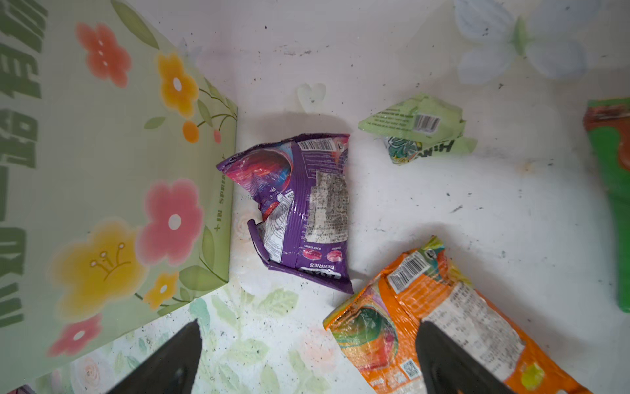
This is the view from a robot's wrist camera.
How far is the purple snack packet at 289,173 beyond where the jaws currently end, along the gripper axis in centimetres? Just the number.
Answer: 11.2
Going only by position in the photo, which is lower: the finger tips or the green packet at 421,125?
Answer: the finger tips
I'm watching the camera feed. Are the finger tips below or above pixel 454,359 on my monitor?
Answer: above
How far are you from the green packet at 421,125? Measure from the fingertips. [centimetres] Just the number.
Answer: 14.7
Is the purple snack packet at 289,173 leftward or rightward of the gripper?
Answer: left
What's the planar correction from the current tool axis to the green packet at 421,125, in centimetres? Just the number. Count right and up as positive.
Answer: 8.2, 6.7
